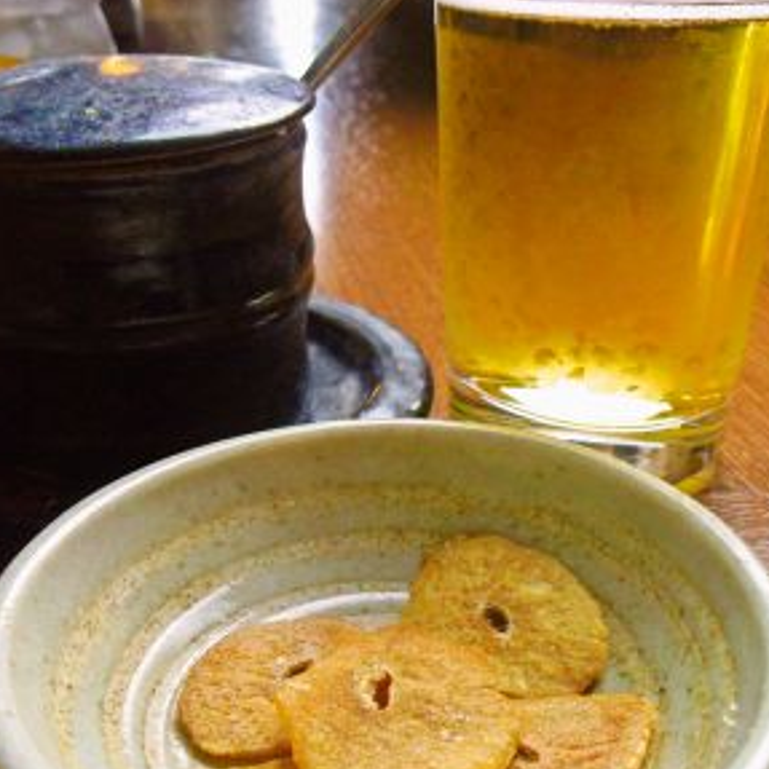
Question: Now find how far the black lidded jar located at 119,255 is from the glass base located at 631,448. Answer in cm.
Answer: Estimated: 10.5 cm.

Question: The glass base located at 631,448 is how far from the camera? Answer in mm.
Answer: I'd estimate 343 mm.

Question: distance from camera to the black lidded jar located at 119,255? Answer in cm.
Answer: Somewhere near 31.3 cm.

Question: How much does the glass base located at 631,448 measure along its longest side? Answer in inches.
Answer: That's around 2.1 in.

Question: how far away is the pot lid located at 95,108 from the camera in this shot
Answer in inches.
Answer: 12.1 in, roughly.

